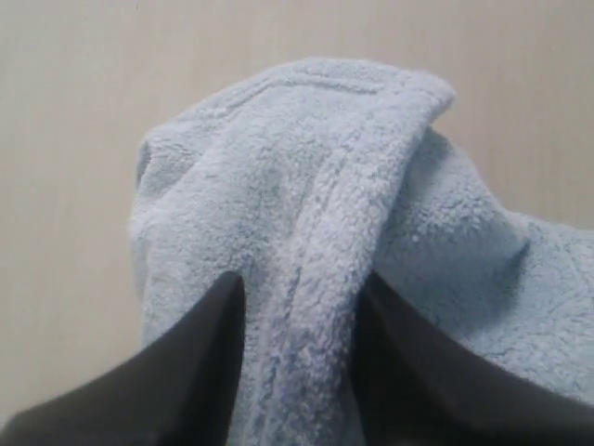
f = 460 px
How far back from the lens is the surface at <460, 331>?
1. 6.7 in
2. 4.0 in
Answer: 1.
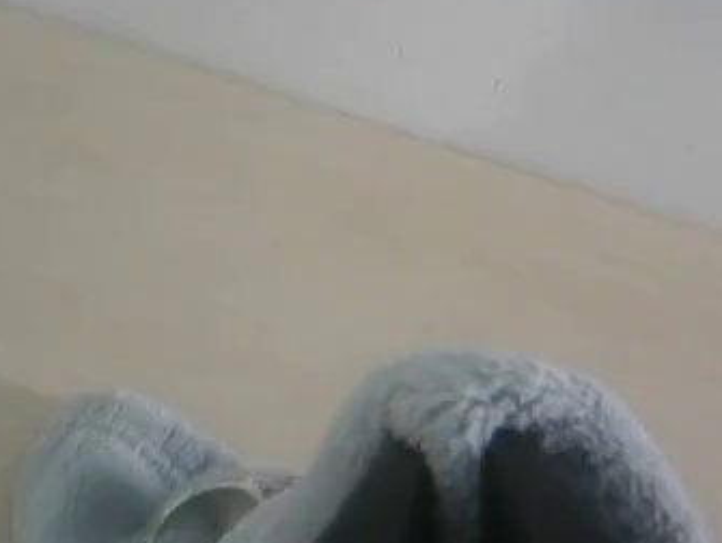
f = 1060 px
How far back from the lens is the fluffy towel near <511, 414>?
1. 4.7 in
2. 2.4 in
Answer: 1.
